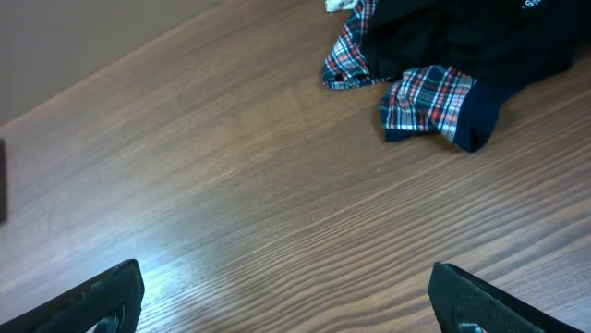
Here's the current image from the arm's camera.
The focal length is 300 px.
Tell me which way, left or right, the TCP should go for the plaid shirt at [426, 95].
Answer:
right
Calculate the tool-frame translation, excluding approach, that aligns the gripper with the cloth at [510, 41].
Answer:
right 0.262 metres; up 0.059 metres
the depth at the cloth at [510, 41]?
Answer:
0.360 metres
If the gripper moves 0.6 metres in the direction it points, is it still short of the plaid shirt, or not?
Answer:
nope
